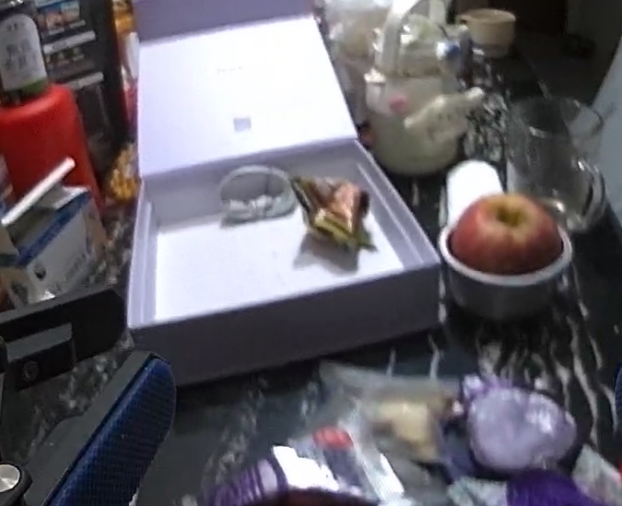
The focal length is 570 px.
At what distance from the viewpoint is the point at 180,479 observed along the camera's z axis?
331mm

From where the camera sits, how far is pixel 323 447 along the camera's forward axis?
286mm

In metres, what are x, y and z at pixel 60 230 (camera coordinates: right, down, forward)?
(-0.225, -0.015, 0.474)

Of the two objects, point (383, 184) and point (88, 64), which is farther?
point (88, 64)

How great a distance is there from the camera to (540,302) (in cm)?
39.1

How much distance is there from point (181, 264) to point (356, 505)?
0.31 m

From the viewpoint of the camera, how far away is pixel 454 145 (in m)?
0.58

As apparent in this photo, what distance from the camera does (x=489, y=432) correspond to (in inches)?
11.63

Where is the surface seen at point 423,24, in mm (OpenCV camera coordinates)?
(109, -228, 527)

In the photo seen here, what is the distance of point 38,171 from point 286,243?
254 mm

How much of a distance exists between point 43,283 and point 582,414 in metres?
0.43

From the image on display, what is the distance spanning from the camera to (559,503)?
23.0 centimetres

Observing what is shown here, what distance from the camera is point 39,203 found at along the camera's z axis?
48.3cm

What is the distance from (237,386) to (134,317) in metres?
0.09

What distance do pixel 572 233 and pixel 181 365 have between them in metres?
0.36

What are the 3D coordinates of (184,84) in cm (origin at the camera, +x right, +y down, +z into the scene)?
(-14.5, -18.4, 60.6)

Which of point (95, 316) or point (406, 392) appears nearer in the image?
point (95, 316)

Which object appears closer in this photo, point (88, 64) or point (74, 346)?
point (74, 346)

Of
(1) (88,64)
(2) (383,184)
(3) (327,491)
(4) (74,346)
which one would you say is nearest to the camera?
(4) (74,346)

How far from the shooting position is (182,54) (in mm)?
631

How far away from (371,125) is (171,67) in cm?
24.3

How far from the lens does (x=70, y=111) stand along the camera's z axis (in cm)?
52.2

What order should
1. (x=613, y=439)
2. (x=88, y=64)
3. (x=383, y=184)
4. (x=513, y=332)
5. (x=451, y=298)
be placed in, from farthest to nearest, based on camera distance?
(x=88, y=64)
(x=383, y=184)
(x=451, y=298)
(x=513, y=332)
(x=613, y=439)
